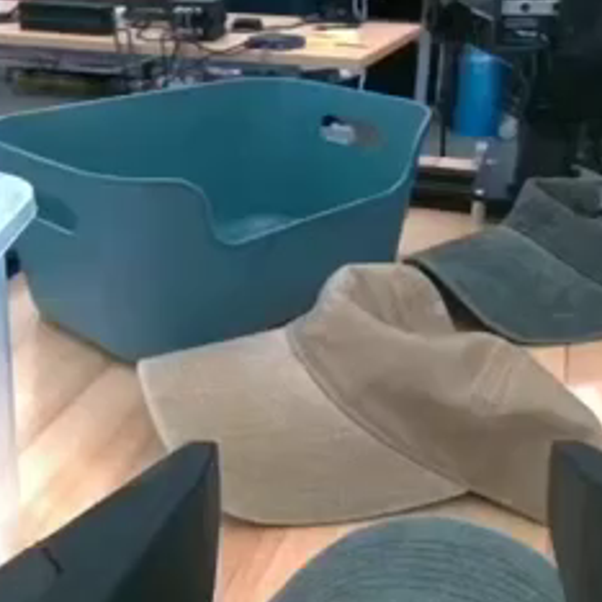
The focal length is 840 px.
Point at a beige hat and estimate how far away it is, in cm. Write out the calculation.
Pixel: (376, 412)
Opposite edges: (148, 397), (567, 392)
Apparent size = √((567 - 148)² + (397 - 392)²) = 419 px
Physical size ≈ 18.8 cm
Depth = focal length · physical size / apparent size = 840 · 18.8 / 419 = 37.7 cm
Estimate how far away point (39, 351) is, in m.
0.498
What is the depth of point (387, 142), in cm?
61.2
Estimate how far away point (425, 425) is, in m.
0.368
